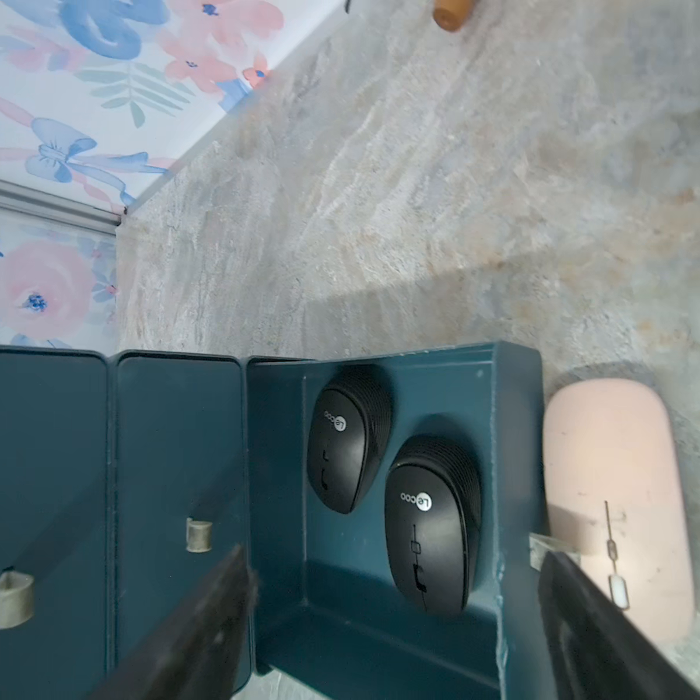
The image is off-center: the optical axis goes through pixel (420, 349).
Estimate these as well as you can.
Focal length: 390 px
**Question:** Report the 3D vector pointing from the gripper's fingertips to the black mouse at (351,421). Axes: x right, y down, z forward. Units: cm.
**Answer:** [-3.5, -0.5, 17.3]

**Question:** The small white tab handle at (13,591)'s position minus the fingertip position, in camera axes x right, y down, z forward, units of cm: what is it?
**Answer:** [-15.4, 3.8, 5.9]

